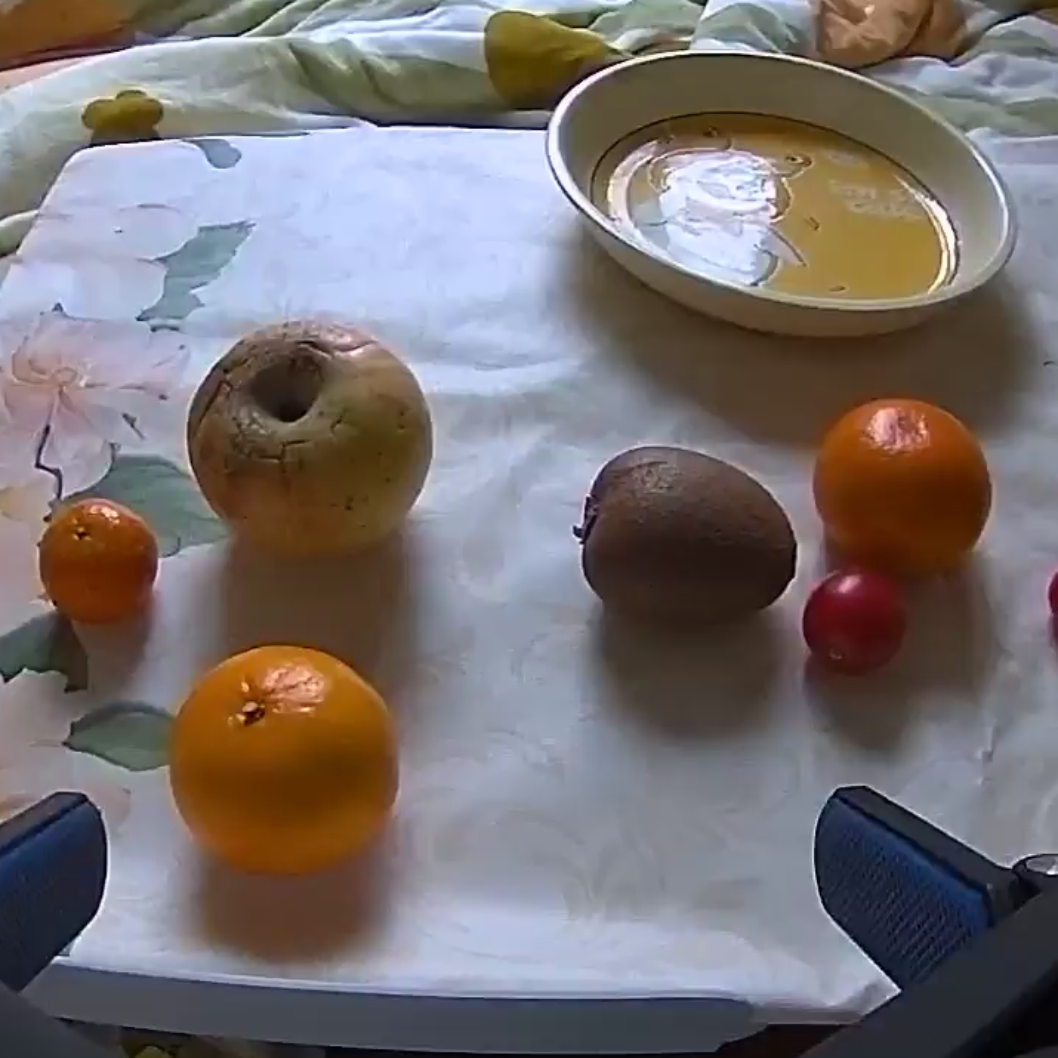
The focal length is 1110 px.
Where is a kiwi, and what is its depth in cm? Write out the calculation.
Position in the image: (687, 534)
Edges: (578, 526), (797, 551)
Span in pixels = sqrt((797 - 578)^2 + (551 - 526)^2) = 220 px
Actual span: about 6.3 cm
Distance from the camera = focal length * actual span / span in pixels = 1110 * 6.3 / 220 = 31.8 cm
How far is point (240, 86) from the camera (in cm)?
80.1
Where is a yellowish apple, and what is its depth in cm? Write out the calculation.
Position in the image: (311, 434)
Edges: (187, 439), (432, 439)
Span in pixels = 432 - 187 = 245 px
Actual span: about 6.9 cm
Distance from the camera = focal length * actual span / span in pixels = 1110 * 6.9 / 245 = 31.3 cm
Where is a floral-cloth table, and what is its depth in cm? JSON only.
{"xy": [489, 789], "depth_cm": 28.7}
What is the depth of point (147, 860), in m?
0.274
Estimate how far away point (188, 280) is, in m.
0.420
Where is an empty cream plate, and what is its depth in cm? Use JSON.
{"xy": [780, 193], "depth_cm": 44.4}
